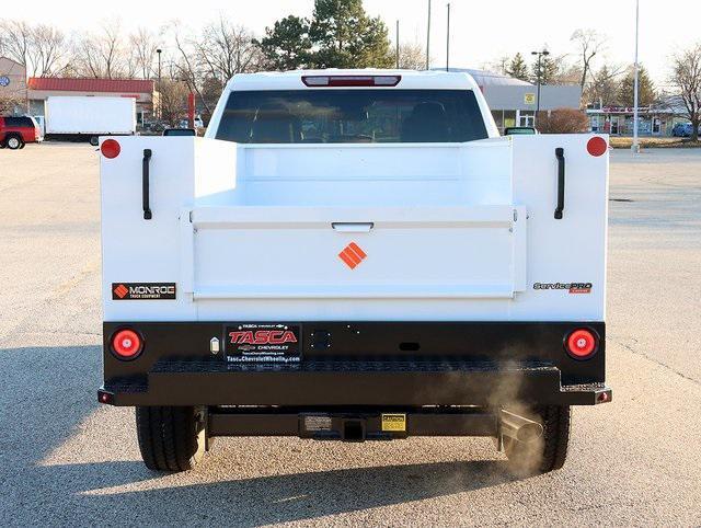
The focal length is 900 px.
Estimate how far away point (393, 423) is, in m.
4.223
